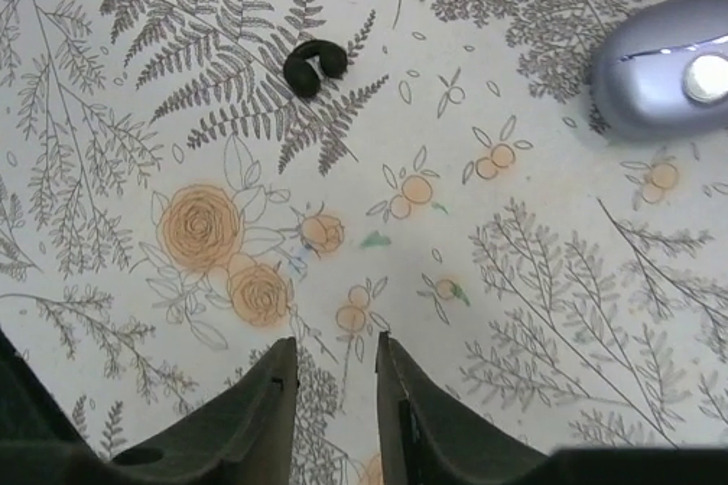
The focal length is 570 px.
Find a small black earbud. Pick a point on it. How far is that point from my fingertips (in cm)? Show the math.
Where the fingertips would meet: at (336, 352), depth ~ 14.9 cm
Small black earbud: at (304, 81), depth ~ 23.7 cm
Forward = object depth - fingertip depth = 23.7 - 14.9 = 8.8 cm
Right of the fingertips ~ -1.4 cm
Down from the fingertips ~ -10.2 cm
Distance = sqrt(forward**2 + right**2 + down**2) = sqrt(8.8**2 + (-1.4)**2 + (-10.2)**2) = 13.5 cm
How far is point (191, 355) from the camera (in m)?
0.260
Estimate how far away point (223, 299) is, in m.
0.256
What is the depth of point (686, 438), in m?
0.217
